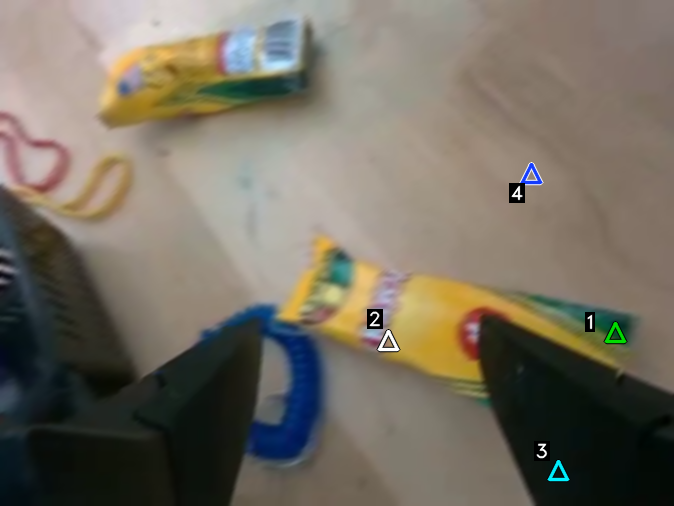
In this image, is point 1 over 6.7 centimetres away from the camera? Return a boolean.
true
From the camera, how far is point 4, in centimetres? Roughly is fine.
15 centimetres
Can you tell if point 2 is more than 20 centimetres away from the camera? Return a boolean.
false
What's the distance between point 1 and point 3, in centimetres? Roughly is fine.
6 centimetres
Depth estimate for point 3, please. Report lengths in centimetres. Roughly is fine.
8 centimetres
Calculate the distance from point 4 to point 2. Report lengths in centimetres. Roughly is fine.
8 centimetres
